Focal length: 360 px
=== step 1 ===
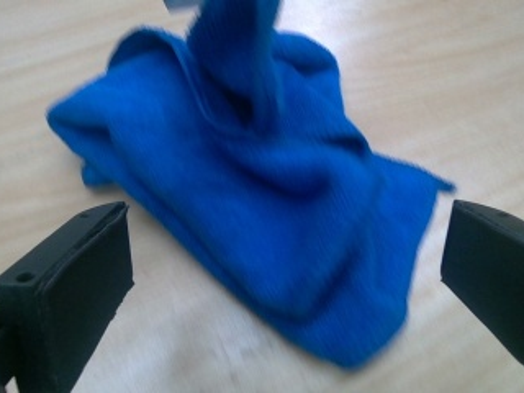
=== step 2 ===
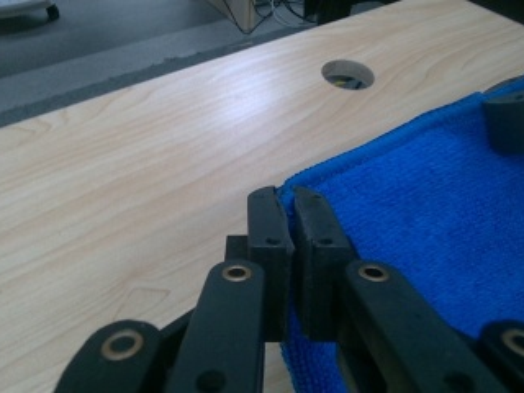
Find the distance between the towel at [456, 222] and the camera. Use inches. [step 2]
5.6

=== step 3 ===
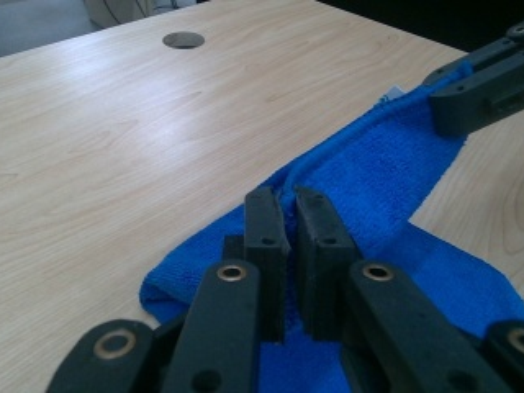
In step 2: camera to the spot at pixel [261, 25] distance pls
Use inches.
61.6

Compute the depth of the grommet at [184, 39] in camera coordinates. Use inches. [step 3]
16.3

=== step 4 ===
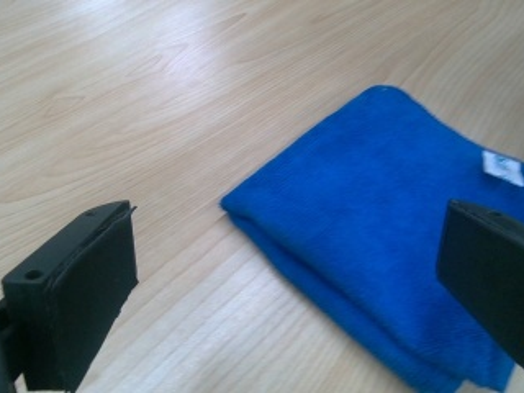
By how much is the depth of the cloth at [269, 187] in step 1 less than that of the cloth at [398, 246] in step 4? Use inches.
2.2

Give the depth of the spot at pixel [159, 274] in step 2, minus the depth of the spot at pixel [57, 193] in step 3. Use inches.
-1.4

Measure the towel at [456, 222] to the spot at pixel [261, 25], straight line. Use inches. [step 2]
63.7

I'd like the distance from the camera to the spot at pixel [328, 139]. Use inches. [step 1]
5.7

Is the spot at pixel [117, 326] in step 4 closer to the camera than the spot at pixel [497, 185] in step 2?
No

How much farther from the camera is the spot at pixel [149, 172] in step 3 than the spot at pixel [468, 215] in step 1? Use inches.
6.7

